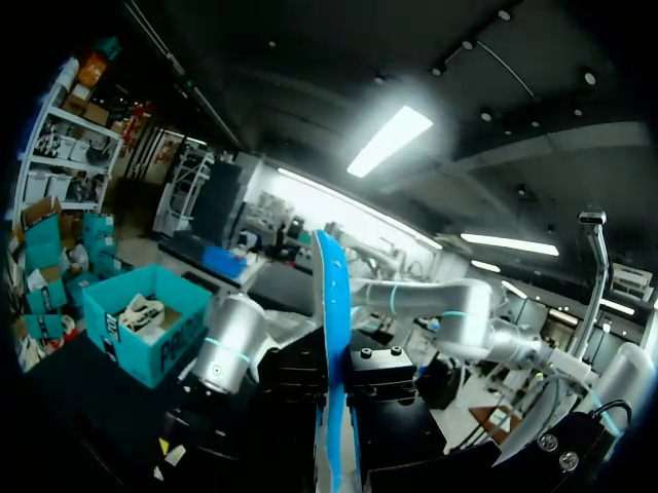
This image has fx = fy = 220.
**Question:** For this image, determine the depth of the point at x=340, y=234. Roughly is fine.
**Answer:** 1.6 m

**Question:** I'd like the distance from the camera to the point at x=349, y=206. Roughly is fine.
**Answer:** 4.9 m

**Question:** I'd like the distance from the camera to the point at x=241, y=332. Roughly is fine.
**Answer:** 0.4 m

